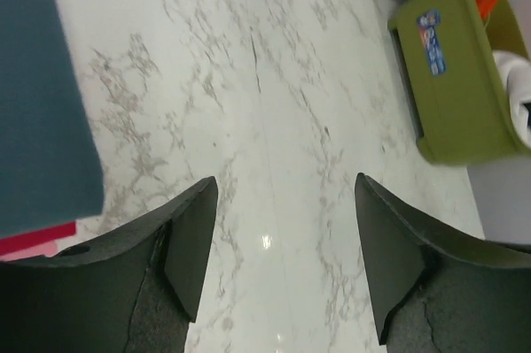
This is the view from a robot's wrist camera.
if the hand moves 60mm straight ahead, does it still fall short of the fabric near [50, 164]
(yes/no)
no
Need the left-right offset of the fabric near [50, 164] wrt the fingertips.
left: 136mm
